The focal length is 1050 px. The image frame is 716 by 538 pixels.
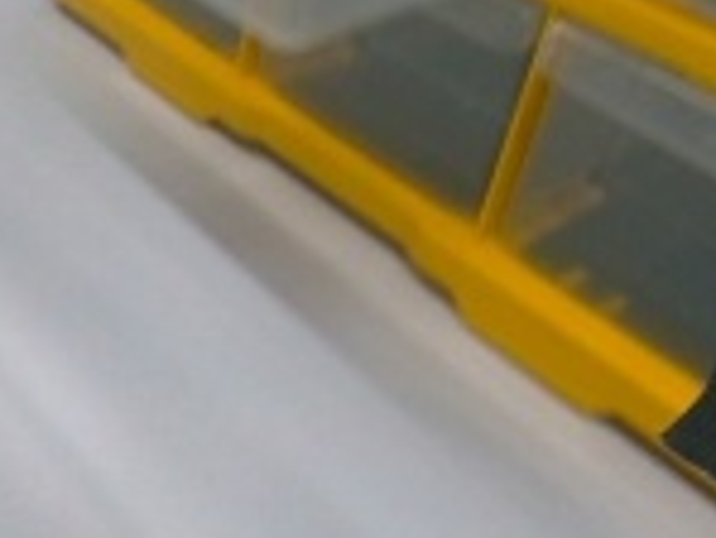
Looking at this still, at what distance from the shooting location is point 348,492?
0.288 meters

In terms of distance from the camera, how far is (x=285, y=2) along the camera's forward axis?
9.33 inches

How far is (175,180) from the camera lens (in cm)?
38.5

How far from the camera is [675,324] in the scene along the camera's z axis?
12.30 inches

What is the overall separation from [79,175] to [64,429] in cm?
12.6

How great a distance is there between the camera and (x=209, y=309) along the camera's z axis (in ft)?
1.095

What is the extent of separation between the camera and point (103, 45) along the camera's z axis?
0.455m

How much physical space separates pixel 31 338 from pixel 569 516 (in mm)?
162

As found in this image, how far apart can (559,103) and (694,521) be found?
0.402 ft

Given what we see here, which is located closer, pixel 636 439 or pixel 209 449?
pixel 209 449

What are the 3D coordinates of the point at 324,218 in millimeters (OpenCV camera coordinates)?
(-14, -19, 385)

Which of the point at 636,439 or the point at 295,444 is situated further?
the point at 636,439

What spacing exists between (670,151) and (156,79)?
22.0 centimetres

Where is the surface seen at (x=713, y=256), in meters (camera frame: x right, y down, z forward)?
(0.093, -0.003, 0.297)

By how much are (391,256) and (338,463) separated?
100 mm

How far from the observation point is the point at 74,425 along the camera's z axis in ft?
0.932

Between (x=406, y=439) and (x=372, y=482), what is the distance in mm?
21

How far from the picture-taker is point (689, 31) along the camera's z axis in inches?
10.78

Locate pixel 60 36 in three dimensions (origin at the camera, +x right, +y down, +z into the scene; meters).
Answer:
(-0.135, -0.105, 0.456)

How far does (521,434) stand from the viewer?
319 mm
